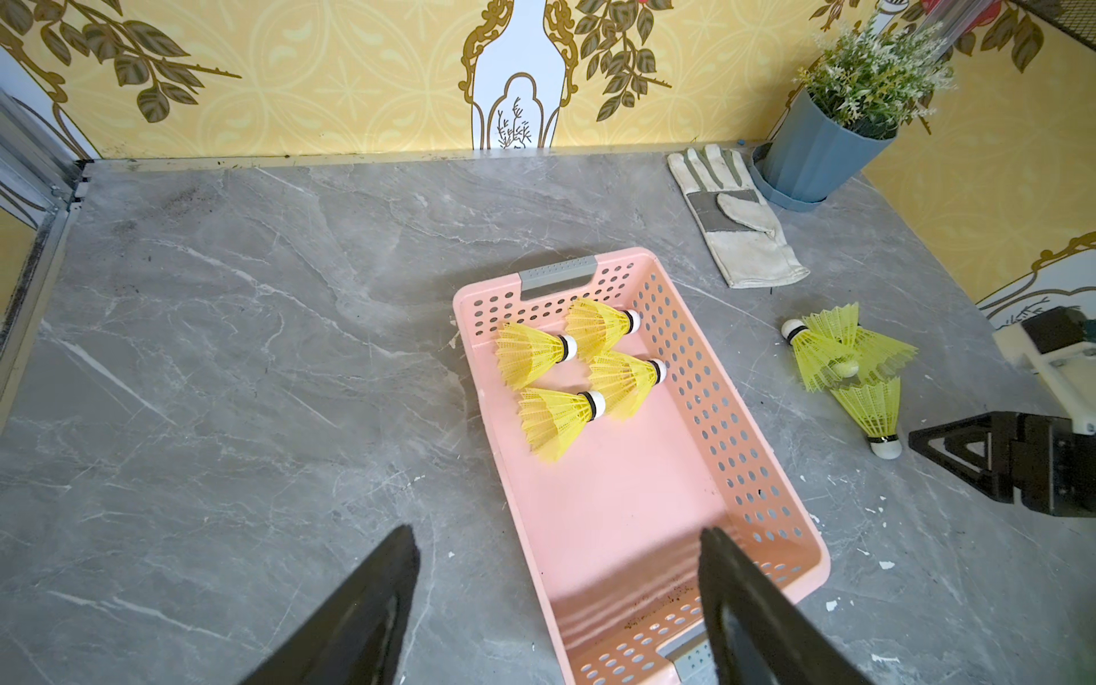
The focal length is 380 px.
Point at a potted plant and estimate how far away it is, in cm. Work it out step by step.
Position in the image: (873, 77)
Edges: (810, 66), (880, 151)
Apparent size = sqrt((880 - 810)^2 + (151 - 66)^2) = 110 px
Real size ≈ 14.2 cm
Depth = focal length * real size / apparent size = 380 * 14.2 / 110 = 49.1 cm
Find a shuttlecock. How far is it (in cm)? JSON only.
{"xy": [557, 415], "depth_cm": 32.3}
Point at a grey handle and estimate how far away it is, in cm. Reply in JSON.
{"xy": [568, 274], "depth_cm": 36.9}
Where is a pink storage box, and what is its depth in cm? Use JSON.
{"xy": [679, 469], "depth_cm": 37.6}
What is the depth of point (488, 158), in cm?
54.0
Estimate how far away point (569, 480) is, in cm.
35.3
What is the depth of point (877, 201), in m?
0.652
